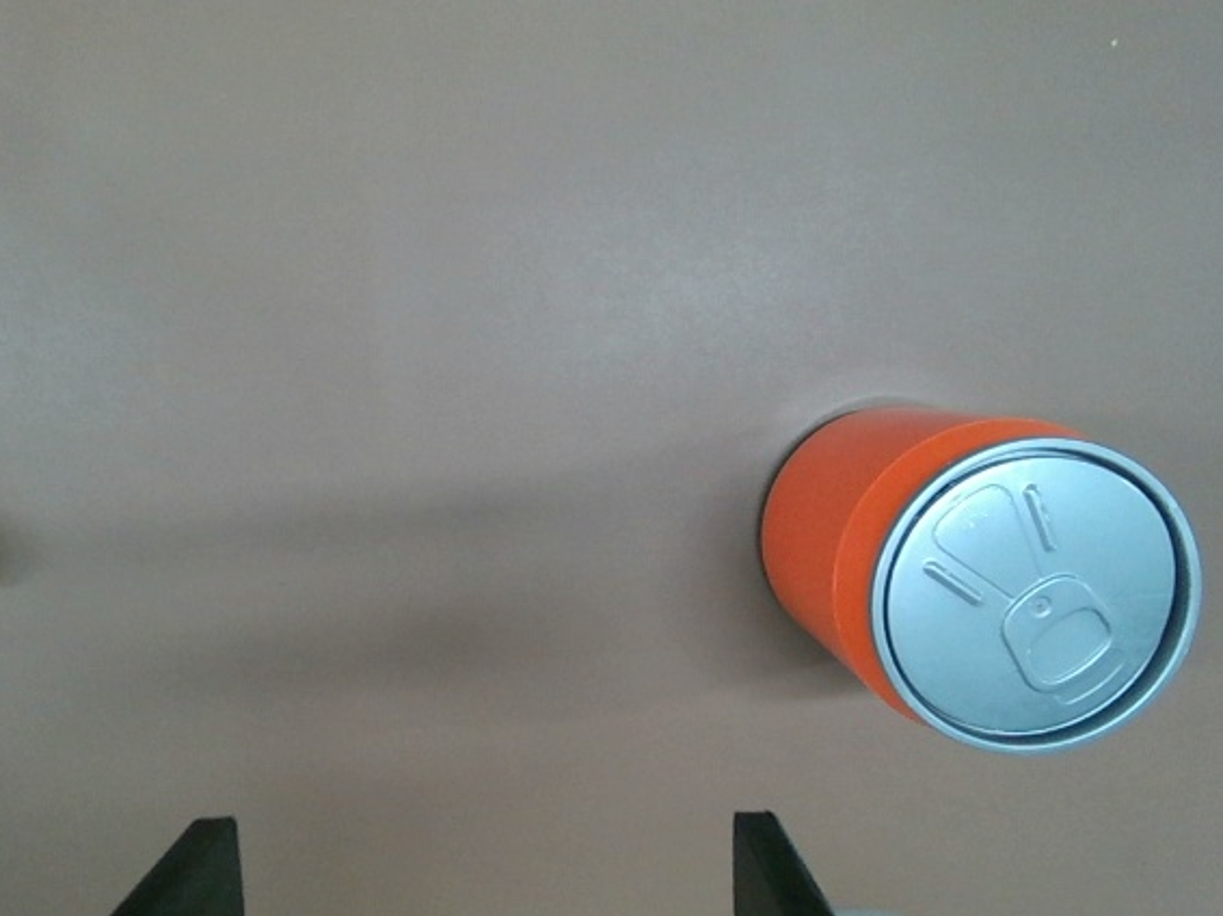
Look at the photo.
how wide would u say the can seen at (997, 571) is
6.5 inches
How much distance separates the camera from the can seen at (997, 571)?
16.6 inches
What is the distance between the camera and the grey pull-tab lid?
16.6 inches
